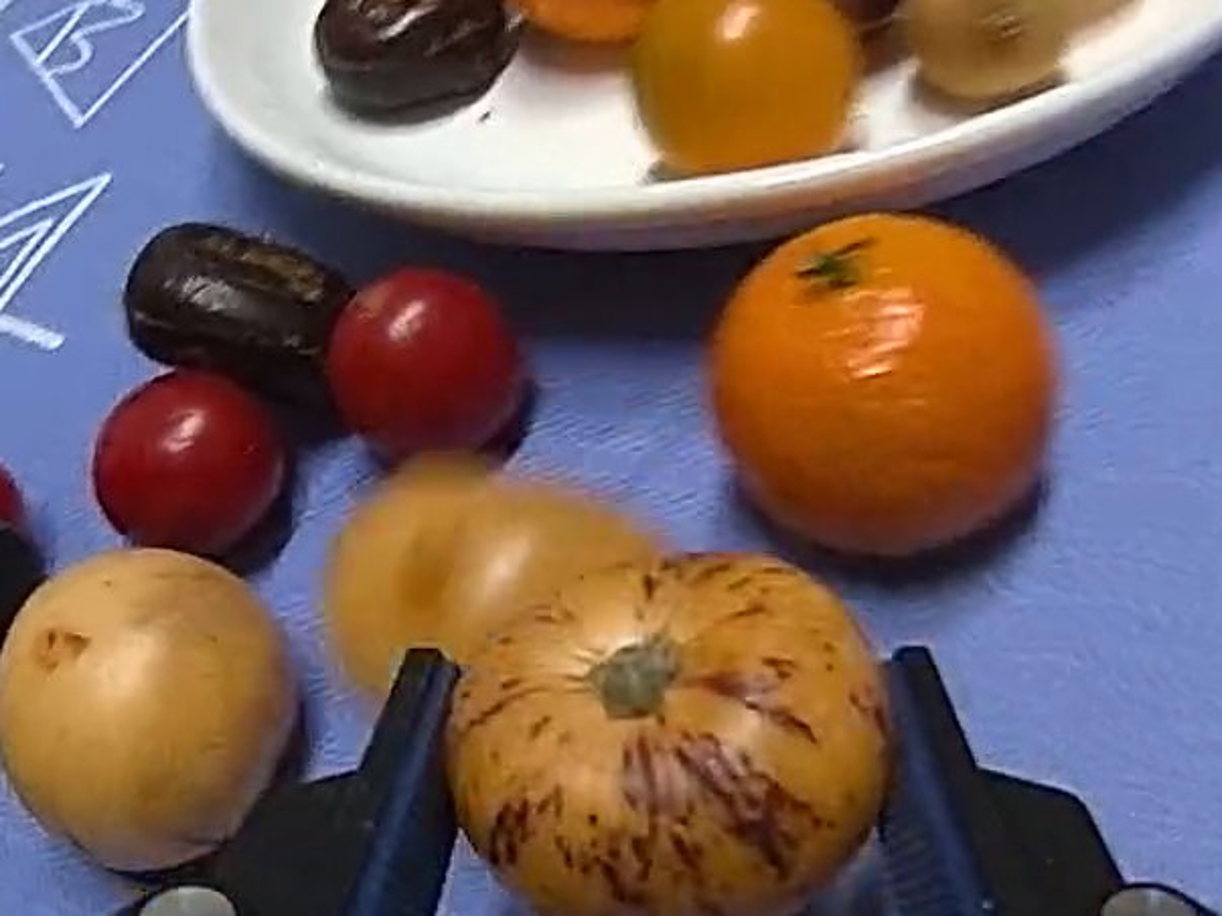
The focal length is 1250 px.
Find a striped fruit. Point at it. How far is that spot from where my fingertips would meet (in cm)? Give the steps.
Where the fingertips would meet: at (672, 720), depth ≈ 12.9 cm
Striped fruit: at (669, 769), depth ≈ 9.9 cm
Ahead = object depth - fingertip depth = 9.9 - 12.9 = -3.0 cm
Right of the fingertips ≈ 0.0 cm
Down from the fingertips ≈ -0.4 cm
Distance = √(ahead² + right² + down²) = √((-3.0)² + 0.0² + (-0.4)²) = 3.0 cm
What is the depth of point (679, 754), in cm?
10.0
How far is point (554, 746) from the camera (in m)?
0.103
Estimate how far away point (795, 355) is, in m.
0.149
